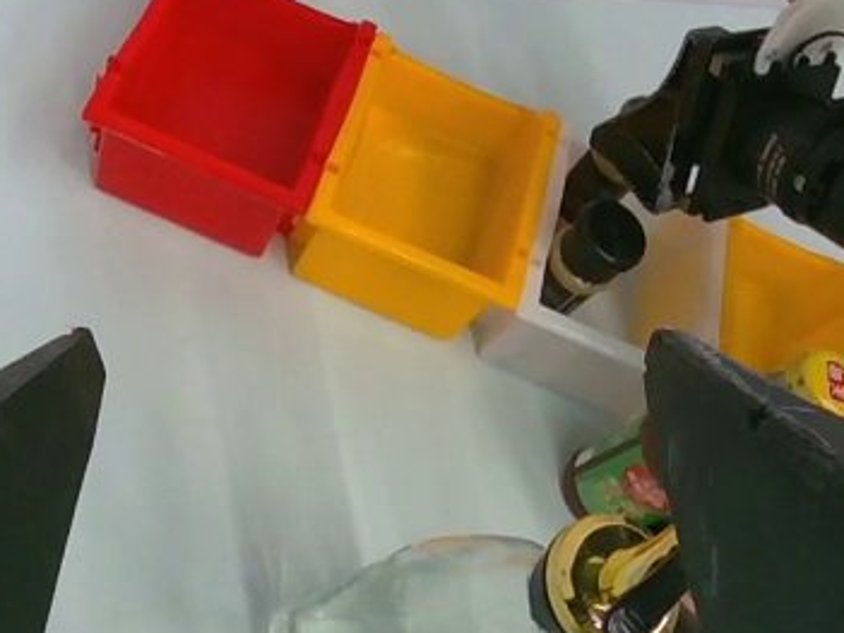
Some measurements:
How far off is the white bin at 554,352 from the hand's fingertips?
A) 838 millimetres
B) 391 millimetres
B
